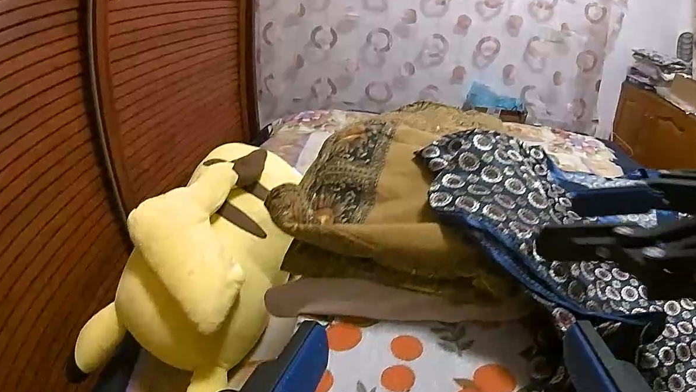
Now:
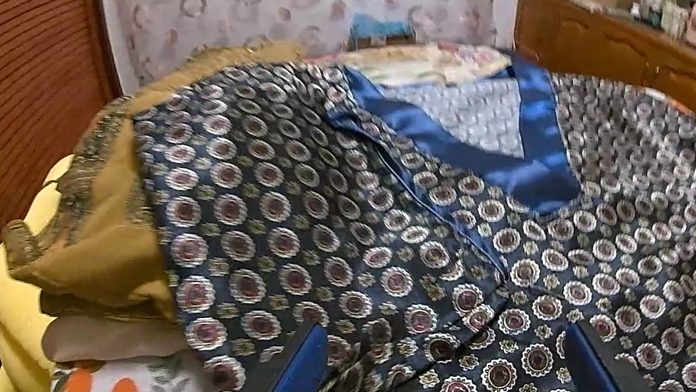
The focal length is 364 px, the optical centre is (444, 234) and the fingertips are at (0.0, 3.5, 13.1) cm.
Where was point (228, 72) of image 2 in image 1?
[479, 133]
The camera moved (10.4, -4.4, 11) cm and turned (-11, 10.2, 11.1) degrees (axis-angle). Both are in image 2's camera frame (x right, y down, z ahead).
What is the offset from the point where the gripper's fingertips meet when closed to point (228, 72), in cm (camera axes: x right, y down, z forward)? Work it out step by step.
Same point in image 1: (479, 133)
Lens distortion: too large to triangulate
Depth by eye ~ 20.3 cm
Right of the camera ~ -15.1 cm
Down from the camera ~ -11.4 cm
From the fingertips = (right, down, depth) - fingertips = (-15.1, -11.4, 20.3) - (0.0, 3.5, 13.1) = (-15.1, -14.9, 7.2) cm
Is that point where the fingertips would close? no
